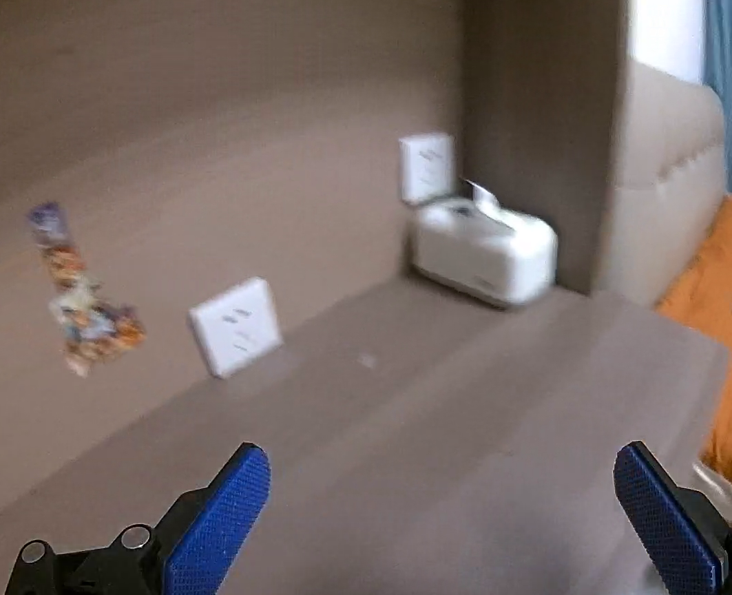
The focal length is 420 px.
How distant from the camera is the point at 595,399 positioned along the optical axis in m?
0.35

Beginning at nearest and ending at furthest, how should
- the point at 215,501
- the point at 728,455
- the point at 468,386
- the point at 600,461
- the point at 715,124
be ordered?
1. the point at 215,501
2. the point at 600,461
3. the point at 468,386
4. the point at 728,455
5. the point at 715,124

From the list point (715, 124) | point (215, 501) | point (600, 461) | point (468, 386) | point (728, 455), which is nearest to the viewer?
point (215, 501)

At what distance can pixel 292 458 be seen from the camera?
0.34 metres

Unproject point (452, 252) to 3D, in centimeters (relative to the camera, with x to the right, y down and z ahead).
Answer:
(10.4, -5.6, 50.8)

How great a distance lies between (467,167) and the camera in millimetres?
564

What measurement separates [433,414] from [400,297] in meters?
0.20

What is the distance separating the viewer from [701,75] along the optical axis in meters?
1.39

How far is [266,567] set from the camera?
25.3 centimetres

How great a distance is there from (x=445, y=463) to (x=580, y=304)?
0.956 ft

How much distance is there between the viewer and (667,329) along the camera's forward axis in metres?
0.42

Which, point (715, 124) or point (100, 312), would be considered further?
point (715, 124)

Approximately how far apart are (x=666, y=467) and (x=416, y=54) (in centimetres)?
51.6

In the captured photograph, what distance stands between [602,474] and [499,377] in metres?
0.14

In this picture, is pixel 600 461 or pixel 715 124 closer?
pixel 600 461

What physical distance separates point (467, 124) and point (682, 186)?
0.72 metres

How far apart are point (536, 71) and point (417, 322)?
1.113 ft

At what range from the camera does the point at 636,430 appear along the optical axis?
0.31 m

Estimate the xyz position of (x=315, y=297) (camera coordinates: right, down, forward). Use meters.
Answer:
(-0.061, 0.000, 0.502)

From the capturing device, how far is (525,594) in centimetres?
21.2

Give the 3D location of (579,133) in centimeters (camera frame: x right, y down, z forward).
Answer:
(23.9, -19.7, 42.1)

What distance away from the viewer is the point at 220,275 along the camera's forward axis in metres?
0.41
